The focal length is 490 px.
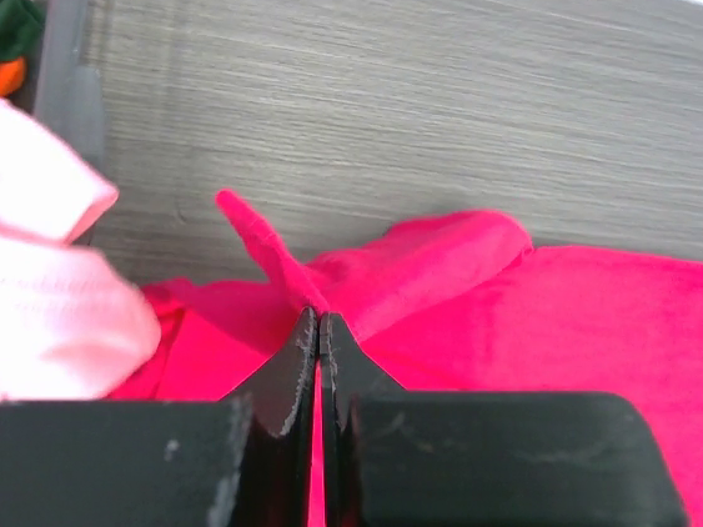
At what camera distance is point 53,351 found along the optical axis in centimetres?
15.4

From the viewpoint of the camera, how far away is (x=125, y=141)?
27.4 cm

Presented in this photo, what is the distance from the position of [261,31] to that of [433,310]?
0.204m

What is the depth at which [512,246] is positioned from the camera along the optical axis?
296 millimetres

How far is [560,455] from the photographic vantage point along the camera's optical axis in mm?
33

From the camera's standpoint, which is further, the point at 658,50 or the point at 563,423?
the point at 658,50

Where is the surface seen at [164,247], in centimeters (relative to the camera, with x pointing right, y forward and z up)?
(-10.5, 27.2, 0.9)

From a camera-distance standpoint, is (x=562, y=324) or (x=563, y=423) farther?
(x=562, y=324)

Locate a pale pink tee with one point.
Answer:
(8,274)

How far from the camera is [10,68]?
0.730 feet

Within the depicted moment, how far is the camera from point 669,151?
1.233 ft

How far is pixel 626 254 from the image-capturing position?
1.146 feet

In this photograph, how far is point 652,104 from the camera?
1.239 ft

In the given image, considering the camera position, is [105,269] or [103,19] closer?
[105,269]

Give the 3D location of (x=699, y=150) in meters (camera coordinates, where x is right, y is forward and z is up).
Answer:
(0.268, 0.384, 0.087)

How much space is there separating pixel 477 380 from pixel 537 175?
5.78 inches

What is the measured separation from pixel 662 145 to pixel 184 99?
34.5cm

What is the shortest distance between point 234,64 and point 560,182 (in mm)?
233
